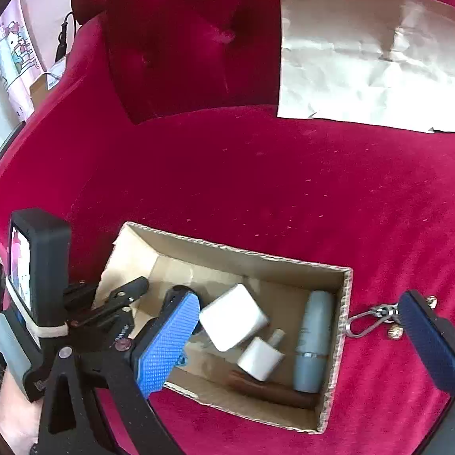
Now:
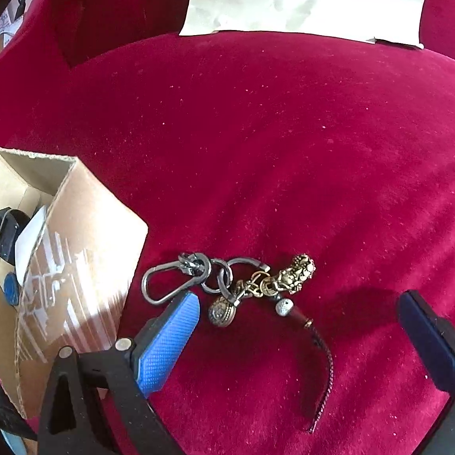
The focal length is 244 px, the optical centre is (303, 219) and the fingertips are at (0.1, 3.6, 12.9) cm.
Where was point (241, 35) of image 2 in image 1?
[339, 126]
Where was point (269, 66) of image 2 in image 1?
[375, 164]
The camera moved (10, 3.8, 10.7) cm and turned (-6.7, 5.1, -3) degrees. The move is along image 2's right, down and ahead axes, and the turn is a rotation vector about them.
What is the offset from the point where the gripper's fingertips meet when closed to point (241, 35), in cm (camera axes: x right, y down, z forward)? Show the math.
Same point in image 1: (339, 126)
Lens distortion: too large to triangulate
Depth: about 21.0 cm
Right of the camera: about -6.9 cm
Down from the camera: about -20.7 cm
From the fingertips = (right, down, depth) - fingertips = (-6.9, -20.7, 21.0) - (0.1, 3.6, 12.9) = (-7.0, -24.3, 8.1) cm
Between the fingers? no
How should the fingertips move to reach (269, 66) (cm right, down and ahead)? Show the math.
Same point in image 1: (375, 164)
Lens distortion: too large to triangulate
Depth: about 18.0 cm
Right of the camera: about -2.9 cm
Down from the camera: about -13.2 cm
From the fingertips = (right, down, depth) - fingertips = (-2.9, -13.2, 18.0) - (0.1, 3.6, 12.9) = (-3.0, -16.8, 5.1) cm
Between the fingers? no
